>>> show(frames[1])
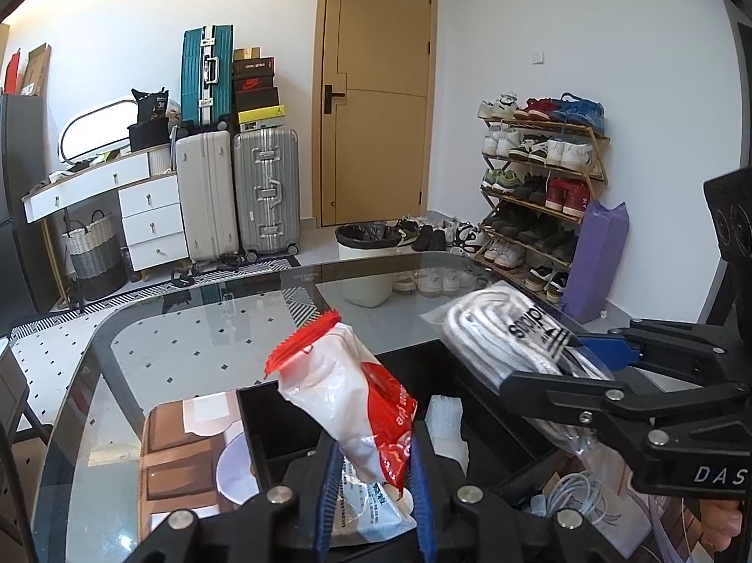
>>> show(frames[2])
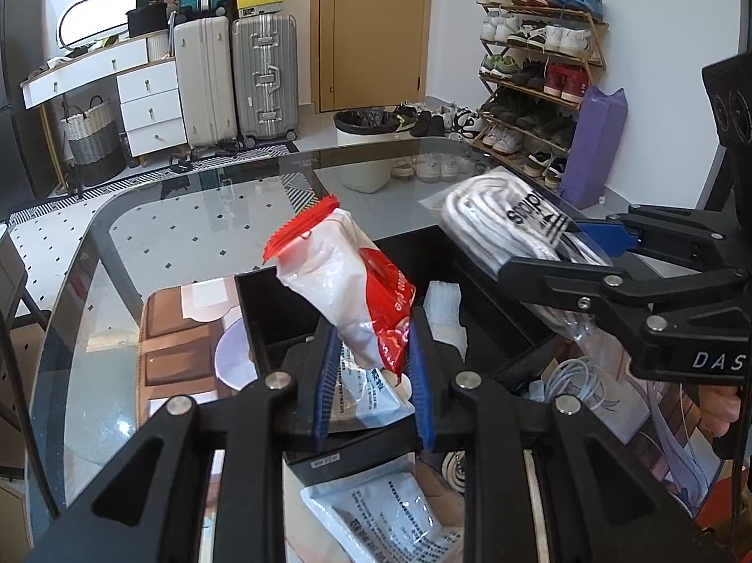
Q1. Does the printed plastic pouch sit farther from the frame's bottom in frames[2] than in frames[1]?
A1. yes

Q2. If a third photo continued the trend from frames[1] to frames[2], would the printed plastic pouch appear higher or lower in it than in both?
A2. higher

